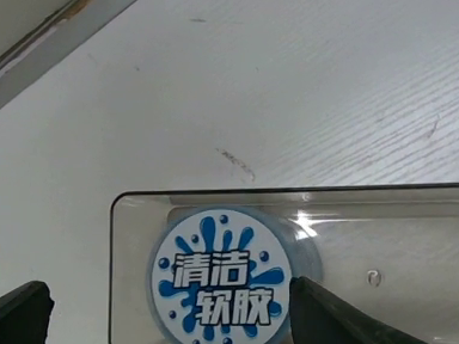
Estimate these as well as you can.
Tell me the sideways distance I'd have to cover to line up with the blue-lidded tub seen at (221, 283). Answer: 2.0 centimeters right.
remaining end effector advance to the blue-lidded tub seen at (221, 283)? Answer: Approx. 2.2 centimeters.
